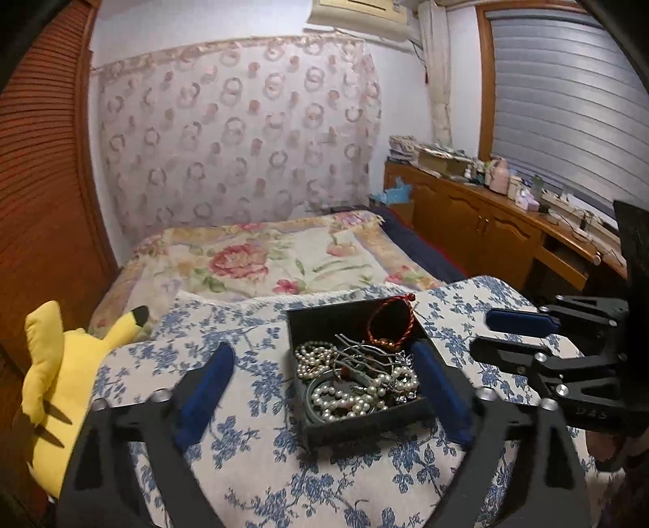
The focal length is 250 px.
Question: Depth estimate for pixel column 185, row 137, please. I need it in metres. Leave out the unit.
Answer: 1.43

Question: Where along the depth axis is pixel column 369, row 172, counting from the camera, in metres? Leave out the unit.
Answer: 2.08

Question: Please estimate how far pixel column 185, row 137 lies from pixel column 369, row 172. I need it in metres. Leave out the unit.
Answer: 1.57

Question: What's the z-distance of pixel column 235, row 96 from the camera, in metres? Leave out the unit.
Answer: 1.40

Question: i need the depth for pixel column 476, row 219
I need it in metres. Leave out the unit.
Answer: 1.30

Question: Of the two, pixel column 362, row 246 and pixel column 326, row 187, which is closest to the camera?
Answer: pixel column 362, row 246

Question: Say the depth of pixel column 233, row 251. I need it in metres. Leave out the unit.
Answer: 1.07

Question: Tell me how far it is between pixel column 235, row 96 and pixel column 476, row 219. I need it in metres. Leave out the unit.
Answer: 1.87

